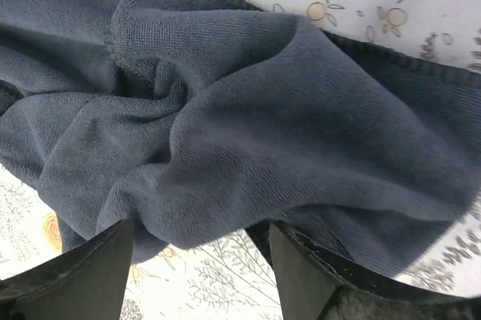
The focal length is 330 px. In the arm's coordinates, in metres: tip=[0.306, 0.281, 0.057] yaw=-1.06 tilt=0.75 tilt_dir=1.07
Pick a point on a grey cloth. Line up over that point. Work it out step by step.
Grey cloth: pixel (196, 118)
Going straight down, the gripper lands at: (209, 218)
Offset right in the picture ~ -0.009 m
Offset up in the picture ~ 0.046 m
Picture right, in the arm's axes = (cos(yaw), sin(yaw)) = (cos(-1.06), sin(-1.06)) = (0.489, -0.872)
Picture up, in the arm's axes = (-sin(yaw), cos(yaw)) = (0.872, 0.489)
Move = offset right * picture right + offset up * picture up = -0.009 * (0.489, -0.872) + 0.046 * (0.872, 0.489) = (0.036, 0.030) m
New position = tip + move = (0.306, 0.281) + (0.036, 0.030) = (0.342, 0.311) m
Length of the move = sqrt(0.036**2 + 0.030**2) = 0.047 m
Lined up already (within 0.02 m)? 0.047 >= 0.02, so no
